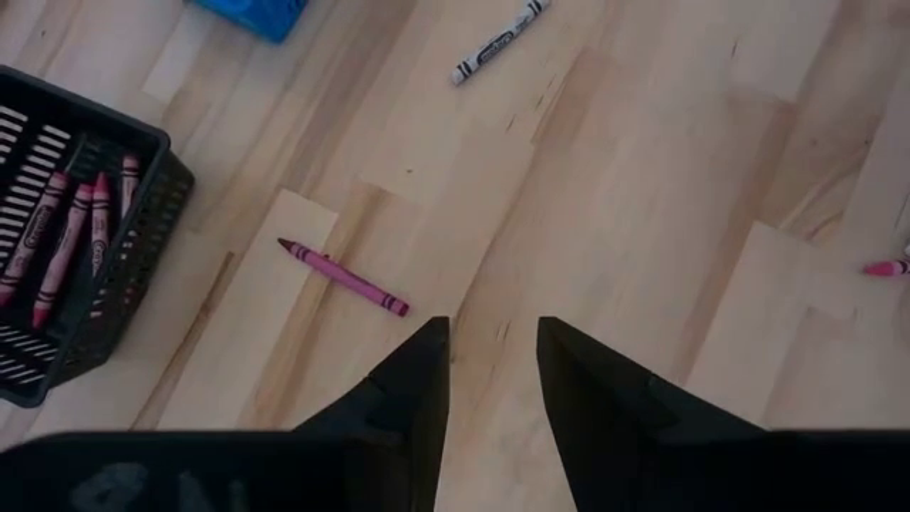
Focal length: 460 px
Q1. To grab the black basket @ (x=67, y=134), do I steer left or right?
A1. left

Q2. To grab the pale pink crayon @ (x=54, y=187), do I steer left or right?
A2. left

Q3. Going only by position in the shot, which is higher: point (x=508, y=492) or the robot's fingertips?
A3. the robot's fingertips

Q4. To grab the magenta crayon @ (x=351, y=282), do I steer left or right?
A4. left

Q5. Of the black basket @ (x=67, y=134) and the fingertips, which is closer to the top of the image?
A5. the black basket @ (x=67, y=134)

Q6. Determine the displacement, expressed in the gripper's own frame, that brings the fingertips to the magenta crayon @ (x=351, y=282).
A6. 7.5 cm to the left; 5.2 cm down; 16.1 cm forward

